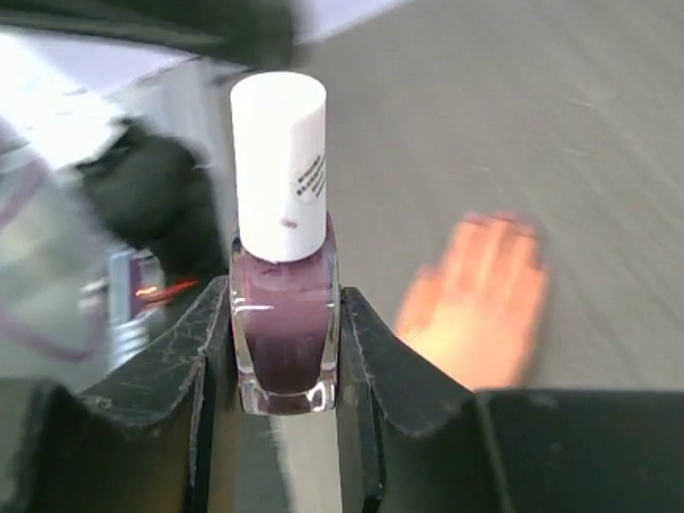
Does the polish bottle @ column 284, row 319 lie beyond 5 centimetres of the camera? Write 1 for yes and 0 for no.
1
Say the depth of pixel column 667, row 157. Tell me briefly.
Roughly 46.3 centimetres from the viewpoint.
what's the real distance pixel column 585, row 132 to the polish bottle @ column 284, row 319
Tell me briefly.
~45.3 centimetres
